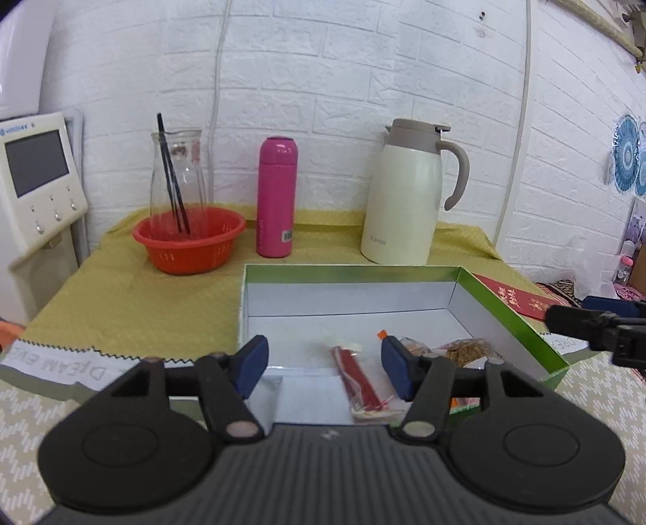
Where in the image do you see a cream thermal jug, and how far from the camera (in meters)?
[404, 197], 0.470 meters

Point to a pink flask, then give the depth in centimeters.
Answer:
(277,197), 45.8 centimeters

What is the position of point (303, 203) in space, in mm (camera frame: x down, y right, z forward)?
(-122, -55, 558)

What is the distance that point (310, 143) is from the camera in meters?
0.510

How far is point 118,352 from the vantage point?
0.243 metres

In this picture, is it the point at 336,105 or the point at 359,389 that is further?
the point at 336,105

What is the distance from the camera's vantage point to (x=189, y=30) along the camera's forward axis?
36.2 centimetres

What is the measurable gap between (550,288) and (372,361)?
0.719 m

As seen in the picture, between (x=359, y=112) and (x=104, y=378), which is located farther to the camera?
(x=359, y=112)

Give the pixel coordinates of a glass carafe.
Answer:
(178,173)

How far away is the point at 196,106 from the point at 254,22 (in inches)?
7.36

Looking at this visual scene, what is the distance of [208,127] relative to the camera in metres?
0.457

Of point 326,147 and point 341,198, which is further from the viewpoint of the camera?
point 341,198

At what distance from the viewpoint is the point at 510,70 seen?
0.489m

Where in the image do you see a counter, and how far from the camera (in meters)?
[121,290], 0.337 meters

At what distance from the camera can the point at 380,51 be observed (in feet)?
1.468

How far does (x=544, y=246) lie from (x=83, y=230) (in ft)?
3.856

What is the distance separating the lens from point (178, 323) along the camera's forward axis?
11.96 inches

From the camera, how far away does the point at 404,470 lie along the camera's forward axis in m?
0.045

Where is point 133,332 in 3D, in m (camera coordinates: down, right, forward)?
(0.071, -0.221, 0.275)

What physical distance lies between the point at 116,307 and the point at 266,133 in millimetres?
373
